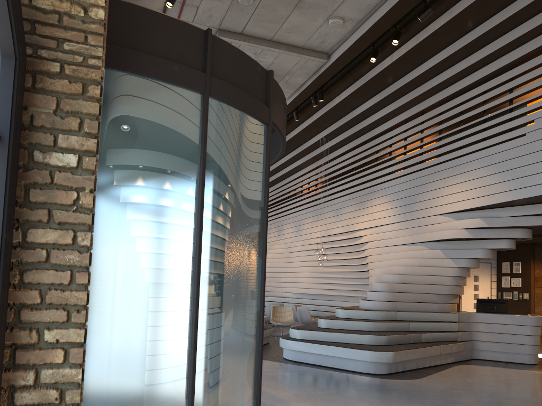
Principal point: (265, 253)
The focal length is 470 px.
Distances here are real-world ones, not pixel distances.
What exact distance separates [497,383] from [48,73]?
6946 millimetres

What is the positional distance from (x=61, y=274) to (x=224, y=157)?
122cm

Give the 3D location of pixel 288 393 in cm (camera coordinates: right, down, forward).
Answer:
(27, 169, 563)

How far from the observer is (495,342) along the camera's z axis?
360 inches

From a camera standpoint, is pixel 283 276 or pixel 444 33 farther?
pixel 283 276

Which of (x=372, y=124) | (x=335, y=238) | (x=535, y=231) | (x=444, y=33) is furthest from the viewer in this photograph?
(x=335, y=238)

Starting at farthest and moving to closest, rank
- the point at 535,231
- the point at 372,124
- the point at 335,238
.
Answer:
the point at 335,238 → the point at 372,124 → the point at 535,231

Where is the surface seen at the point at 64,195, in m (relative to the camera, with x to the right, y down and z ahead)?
(-0.88, -0.26, 2.05)

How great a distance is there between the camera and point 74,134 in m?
2.10

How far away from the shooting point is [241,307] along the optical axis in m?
2.93

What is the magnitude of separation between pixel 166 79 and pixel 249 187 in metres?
0.82

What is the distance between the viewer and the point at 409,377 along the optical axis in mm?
7006

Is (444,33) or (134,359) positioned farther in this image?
(444,33)

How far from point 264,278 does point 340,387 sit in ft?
11.4

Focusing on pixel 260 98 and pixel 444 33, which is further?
pixel 444 33

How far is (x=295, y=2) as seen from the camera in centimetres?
797

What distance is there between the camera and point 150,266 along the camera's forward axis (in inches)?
98.0

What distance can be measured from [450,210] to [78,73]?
8.42 m

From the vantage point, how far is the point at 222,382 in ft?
9.12

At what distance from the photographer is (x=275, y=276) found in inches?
681

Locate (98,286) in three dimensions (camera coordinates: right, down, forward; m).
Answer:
(-0.85, 0.17, 2.36)

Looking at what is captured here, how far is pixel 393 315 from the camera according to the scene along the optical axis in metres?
8.62

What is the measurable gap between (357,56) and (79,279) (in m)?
9.07
